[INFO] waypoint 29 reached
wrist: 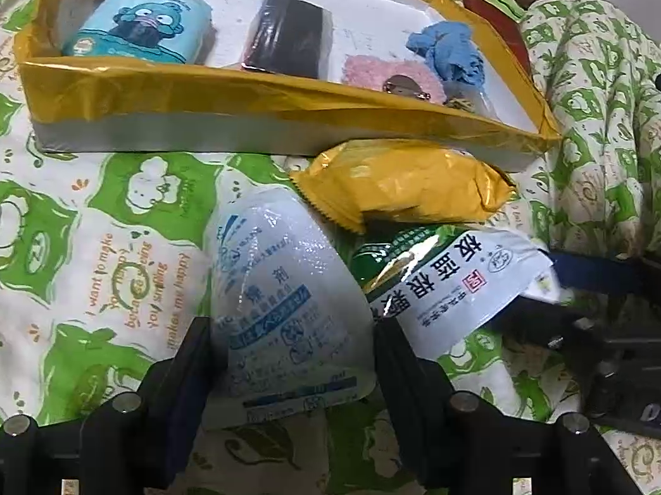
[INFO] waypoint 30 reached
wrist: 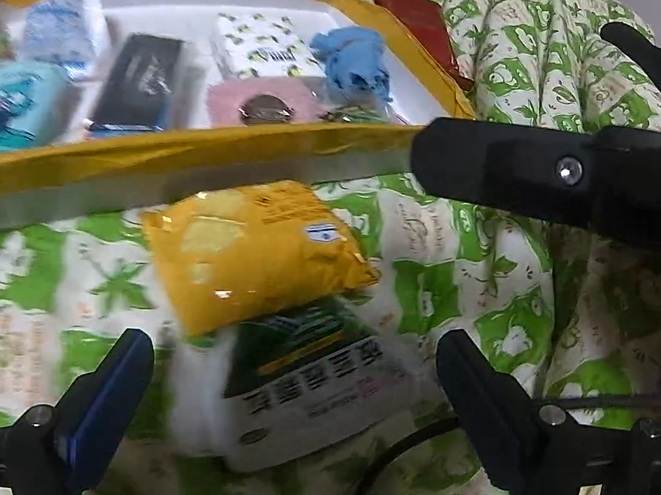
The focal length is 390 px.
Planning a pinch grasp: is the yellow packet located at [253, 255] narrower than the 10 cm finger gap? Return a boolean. true
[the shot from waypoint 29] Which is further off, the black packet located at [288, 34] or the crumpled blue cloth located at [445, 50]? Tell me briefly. My answer is the crumpled blue cloth.
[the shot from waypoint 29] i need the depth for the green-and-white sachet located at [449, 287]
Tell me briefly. Around 13.2 cm.
